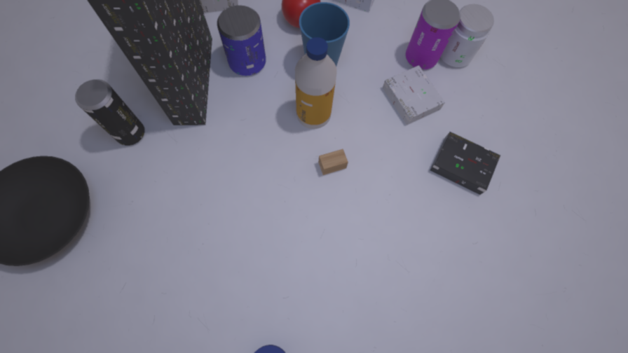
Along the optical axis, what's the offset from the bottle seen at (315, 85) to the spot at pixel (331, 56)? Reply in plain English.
The spot at pixel (331, 56) is 10.1 cm farther back.
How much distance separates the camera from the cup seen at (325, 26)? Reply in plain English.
About 69.6 cm.
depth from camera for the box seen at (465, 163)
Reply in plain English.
Its depth is about 65.1 cm.
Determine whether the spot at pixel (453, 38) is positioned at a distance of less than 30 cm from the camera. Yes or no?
no
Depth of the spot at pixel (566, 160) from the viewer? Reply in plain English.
Its depth is about 68.7 cm.
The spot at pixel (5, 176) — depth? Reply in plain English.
Looks like 61.7 cm.
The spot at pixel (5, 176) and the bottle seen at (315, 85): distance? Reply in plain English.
That's roughly 52.6 cm.
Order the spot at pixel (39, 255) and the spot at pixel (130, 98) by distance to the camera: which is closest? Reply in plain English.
Pretty sure it's the spot at pixel (39, 255).
